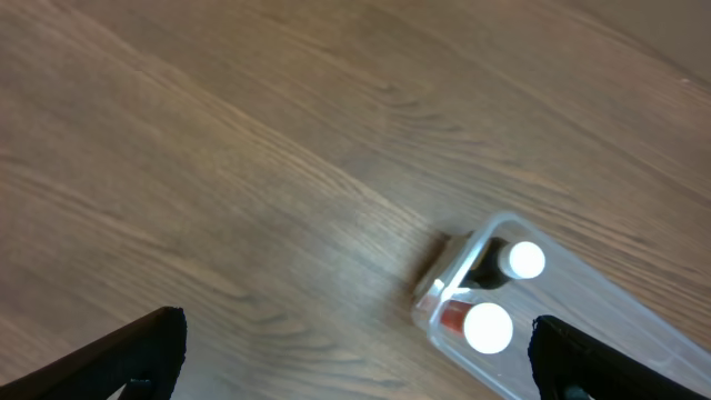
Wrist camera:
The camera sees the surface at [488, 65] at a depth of 45.2 centimetres.
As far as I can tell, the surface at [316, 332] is 36.6 centimetres from the camera.
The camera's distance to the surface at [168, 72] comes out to 39.3 centimetres.
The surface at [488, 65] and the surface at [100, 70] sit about 44.7 centimetres from each other.
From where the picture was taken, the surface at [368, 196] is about 39.9 centimetres away.
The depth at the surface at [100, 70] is 38.3 centimetres.
